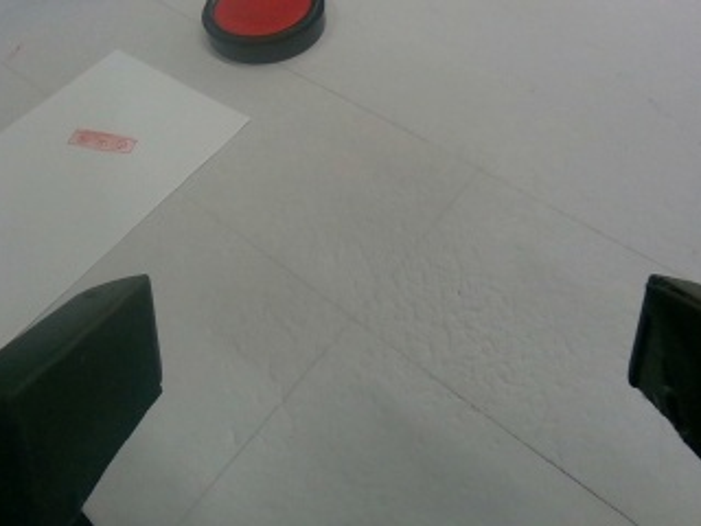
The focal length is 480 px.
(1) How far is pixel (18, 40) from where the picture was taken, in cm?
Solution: The camera is 28.2 cm from pixel (18, 40).
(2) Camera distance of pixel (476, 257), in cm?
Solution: Roughly 19.5 cm from the viewpoint.
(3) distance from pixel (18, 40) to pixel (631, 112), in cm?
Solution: It comes to 34.4 cm.
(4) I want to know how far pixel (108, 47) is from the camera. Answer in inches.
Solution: It's roughly 10.8 in from the lens.
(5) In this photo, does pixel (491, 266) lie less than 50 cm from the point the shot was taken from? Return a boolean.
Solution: true
